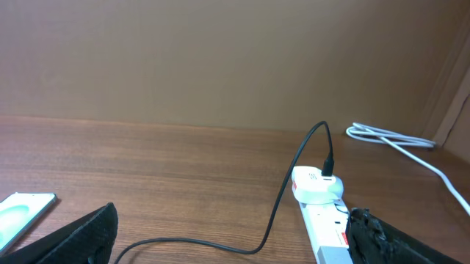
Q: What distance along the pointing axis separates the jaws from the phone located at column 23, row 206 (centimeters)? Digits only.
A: 18.5
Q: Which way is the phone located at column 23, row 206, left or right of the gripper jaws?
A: left
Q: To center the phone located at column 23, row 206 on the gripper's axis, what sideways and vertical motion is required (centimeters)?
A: left by 29.6 / down by 16.4
